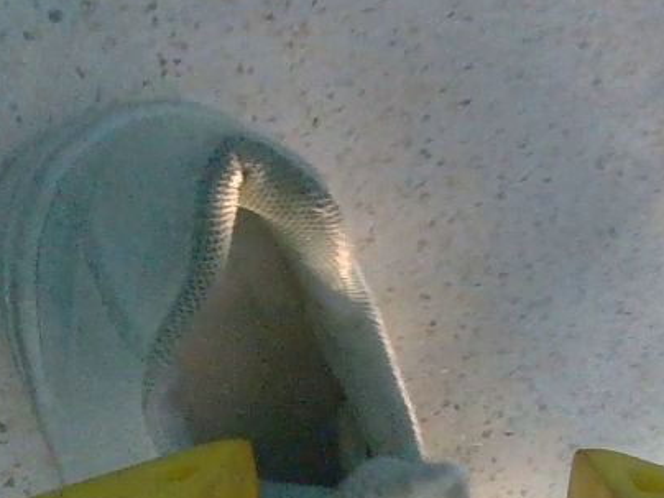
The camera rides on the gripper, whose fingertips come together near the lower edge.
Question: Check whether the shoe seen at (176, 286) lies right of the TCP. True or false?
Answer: False

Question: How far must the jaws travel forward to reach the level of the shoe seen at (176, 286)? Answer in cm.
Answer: 2.0 cm

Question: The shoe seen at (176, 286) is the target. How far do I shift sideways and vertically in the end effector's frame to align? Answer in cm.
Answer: 3.8 cm left; 2.0 cm up

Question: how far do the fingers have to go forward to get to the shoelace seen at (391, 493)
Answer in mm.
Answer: 14 mm

